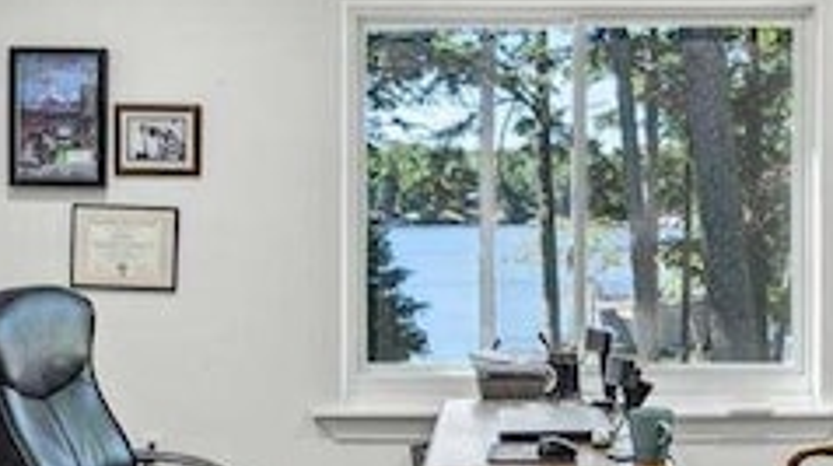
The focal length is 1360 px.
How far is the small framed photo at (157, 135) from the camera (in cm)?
458.6
